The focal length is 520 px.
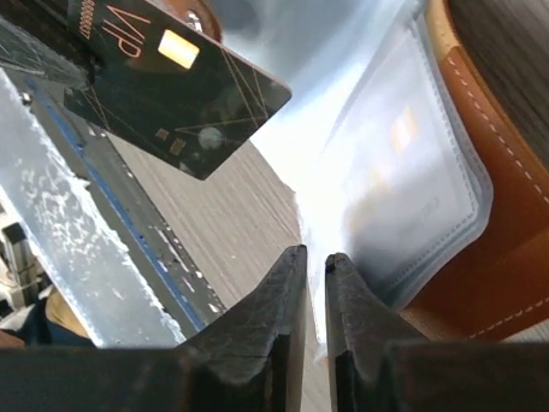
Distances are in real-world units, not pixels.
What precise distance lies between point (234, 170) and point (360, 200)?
0.423ft

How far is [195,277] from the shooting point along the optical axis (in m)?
0.361

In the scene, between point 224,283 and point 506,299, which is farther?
point 224,283

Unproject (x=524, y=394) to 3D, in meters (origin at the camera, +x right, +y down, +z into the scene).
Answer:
(0.016, 0.012, 0.031)

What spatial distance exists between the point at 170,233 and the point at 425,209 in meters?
0.266

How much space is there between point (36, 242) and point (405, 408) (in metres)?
0.810

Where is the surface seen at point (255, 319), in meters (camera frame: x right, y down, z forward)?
(-0.003, 0.020, 0.093)

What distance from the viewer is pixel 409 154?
0.114 m

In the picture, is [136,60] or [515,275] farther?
[136,60]

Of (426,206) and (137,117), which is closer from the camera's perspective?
(426,206)

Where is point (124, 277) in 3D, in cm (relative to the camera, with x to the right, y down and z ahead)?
(-13.4, 6.5, 48.7)

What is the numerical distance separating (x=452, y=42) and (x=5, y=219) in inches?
34.39

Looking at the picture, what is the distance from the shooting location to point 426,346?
3.4 cm

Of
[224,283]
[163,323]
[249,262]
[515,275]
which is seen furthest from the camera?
[163,323]

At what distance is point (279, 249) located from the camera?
10.00 inches

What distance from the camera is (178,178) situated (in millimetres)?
304

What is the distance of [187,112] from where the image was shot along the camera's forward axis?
0.155 m

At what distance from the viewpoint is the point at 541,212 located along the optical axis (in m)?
0.099

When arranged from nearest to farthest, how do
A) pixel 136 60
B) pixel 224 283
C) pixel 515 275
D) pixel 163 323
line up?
1. pixel 515 275
2. pixel 136 60
3. pixel 224 283
4. pixel 163 323

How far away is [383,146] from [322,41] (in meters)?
0.043

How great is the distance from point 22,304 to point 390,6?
114.9 cm

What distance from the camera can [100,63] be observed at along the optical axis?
14.4 centimetres

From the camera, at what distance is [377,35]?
5.25 inches
